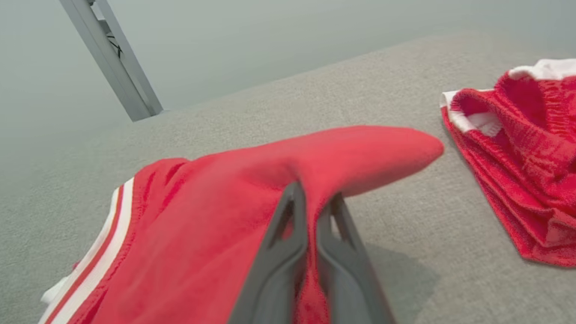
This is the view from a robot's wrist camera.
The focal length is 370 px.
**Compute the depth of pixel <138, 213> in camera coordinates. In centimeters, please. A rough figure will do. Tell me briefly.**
Maybe 24 centimetres.

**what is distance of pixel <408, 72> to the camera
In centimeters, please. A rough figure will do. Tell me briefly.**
About 37 centimetres from the camera.

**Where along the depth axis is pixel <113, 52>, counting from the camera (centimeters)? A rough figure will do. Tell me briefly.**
Close to 69 centimetres.

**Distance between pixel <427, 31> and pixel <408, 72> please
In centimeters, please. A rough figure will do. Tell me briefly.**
Around 42 centimetres.

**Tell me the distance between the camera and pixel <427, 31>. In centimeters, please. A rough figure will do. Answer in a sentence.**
That's 72 centimetres.

